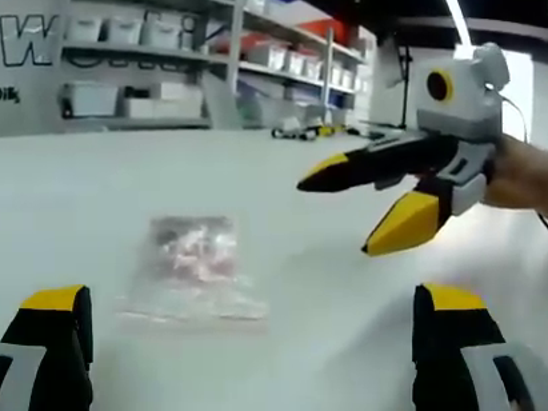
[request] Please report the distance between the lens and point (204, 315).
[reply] 15.4 centimetres.
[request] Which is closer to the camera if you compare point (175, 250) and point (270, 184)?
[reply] Point (175, 250).
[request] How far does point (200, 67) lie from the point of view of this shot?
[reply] 272.4 centimetres.
